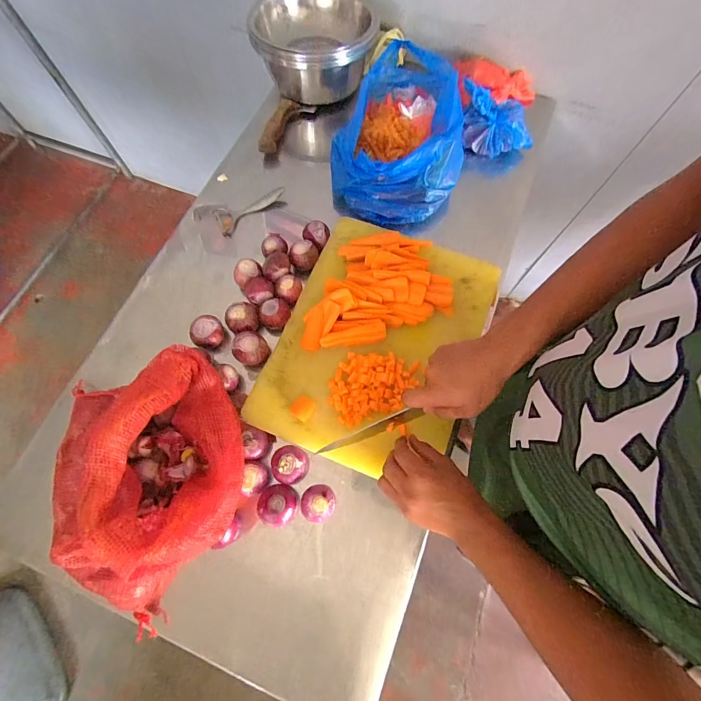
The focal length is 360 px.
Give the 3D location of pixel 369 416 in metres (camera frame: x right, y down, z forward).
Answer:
(0.027, 0.096, 0.523)

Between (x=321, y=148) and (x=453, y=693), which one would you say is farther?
(x=453, y=693)

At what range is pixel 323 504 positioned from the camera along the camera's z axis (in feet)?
1.59

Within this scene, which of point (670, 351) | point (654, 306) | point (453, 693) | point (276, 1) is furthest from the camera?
point (453, 693)

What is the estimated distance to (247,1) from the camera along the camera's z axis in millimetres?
852

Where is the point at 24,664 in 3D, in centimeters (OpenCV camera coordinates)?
(-94.6, 91.1, 104.1)

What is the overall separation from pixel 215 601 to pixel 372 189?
0.68m

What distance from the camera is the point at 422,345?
1.963 ft

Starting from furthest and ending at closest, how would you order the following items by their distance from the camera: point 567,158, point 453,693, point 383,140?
1. point 453,693
2. point 567,158
3. point 383,140

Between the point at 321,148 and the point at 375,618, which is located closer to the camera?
the point at 375,618

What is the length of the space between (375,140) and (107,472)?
63.4 cm

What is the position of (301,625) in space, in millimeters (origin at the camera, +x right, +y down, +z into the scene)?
(-65, 363, 473)

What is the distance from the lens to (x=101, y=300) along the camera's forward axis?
5.104 feet

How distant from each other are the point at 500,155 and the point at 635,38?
28.3 cm

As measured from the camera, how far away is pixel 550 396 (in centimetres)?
31.7

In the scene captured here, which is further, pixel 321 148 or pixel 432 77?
pixel 321 148

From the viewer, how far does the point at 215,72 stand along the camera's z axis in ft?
3.78

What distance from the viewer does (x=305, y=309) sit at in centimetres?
59.2

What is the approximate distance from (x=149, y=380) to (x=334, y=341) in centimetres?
25.7

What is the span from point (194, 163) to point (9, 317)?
0.95 m

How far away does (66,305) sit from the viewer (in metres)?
1.48

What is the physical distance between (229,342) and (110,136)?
149.0cm

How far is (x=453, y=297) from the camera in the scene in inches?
23.05
